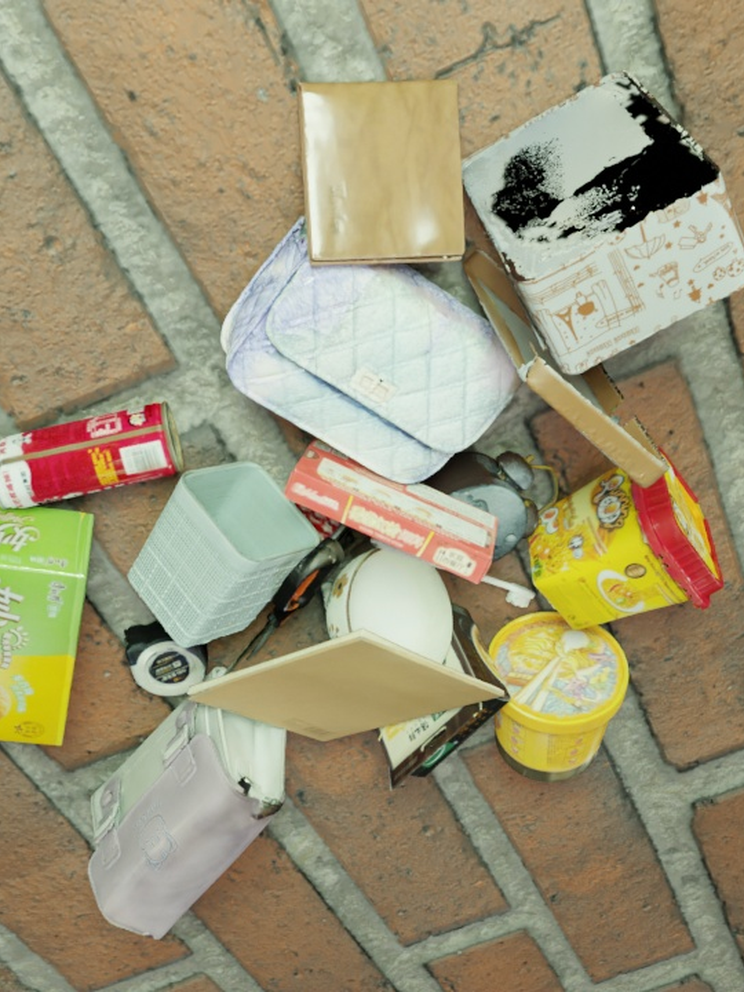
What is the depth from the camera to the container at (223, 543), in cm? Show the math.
Edges: (274, 480), (158, 620)
Physical size across the view ≈ 13.7 cm
Apparent size = √((274 - 158)² + (620 - 480)²) = 182 px
Focal length ≈ 1260 px
Distance from the camera = focal length · physical size / apparent size = 1260 · 13.7 / 182 = 94.8 cm
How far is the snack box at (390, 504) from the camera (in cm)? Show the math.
Edges: (295, 466), (492, 554)
Physical size across the view ≈ 15.6 cm
Apparent size = √((492 - 295)² + (554 - 466)²) = 216 px
Distance from the camera = focal length · physical size / apparent size = 1260 · 15.6 / 216 = 91.0 cm
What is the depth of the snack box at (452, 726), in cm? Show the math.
Edges: (480, 639), (393, 786)
Physical size across the view ≈ 14.4 cm
Apparent size = √((480 - 393)² + (786 - 639)²) = 171 px
Distance from the camera = focal length · physical size / apparent size = 1260 · 14.4 / 171 = 106.1 cm
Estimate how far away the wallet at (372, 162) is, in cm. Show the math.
Edges: (382, 81), (382, 264)
Physical size across the view ≈ 11.5 cm
Apparent size = 264 - 81 = 183 px
Distance from the camera = focal length · physical size / apparent size = 1260 · 11.5 / 183 = 79.2 cm
